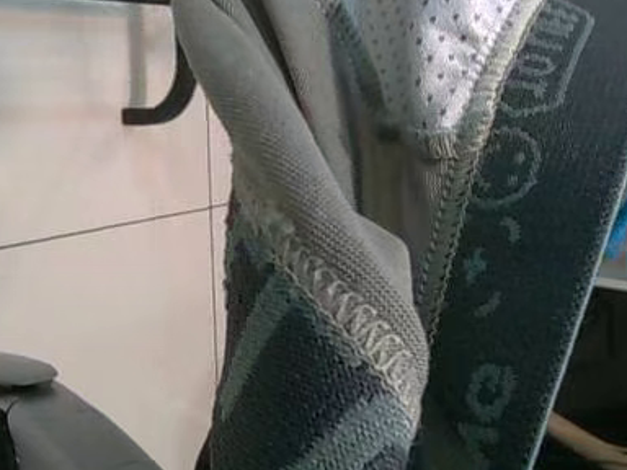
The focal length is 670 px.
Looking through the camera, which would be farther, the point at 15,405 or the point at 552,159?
the point at 15,405

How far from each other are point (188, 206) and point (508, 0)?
898 millimetres

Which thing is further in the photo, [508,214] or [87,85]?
[87,85]

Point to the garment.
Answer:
[392,243]

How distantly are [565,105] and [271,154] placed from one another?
0.056m

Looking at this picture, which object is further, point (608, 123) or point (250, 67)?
point (608, 123)

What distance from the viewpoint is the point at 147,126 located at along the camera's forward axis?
0.822 meters

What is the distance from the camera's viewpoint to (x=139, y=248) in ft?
3.035

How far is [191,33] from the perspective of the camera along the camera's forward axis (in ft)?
0.296

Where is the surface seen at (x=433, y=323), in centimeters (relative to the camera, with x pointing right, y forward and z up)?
(1.7, 9.7, -1.3)

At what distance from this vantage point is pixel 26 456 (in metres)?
0.432

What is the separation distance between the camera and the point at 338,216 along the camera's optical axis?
67 millimetres

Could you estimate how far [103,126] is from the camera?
0.851 m

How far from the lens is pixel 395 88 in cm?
10.4

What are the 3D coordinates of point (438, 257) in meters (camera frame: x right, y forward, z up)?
(0.018, 0.100, -0.003)

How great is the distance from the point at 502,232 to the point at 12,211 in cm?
77.6

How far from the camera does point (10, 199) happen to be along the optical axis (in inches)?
30.22

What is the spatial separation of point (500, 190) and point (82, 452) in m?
0.399
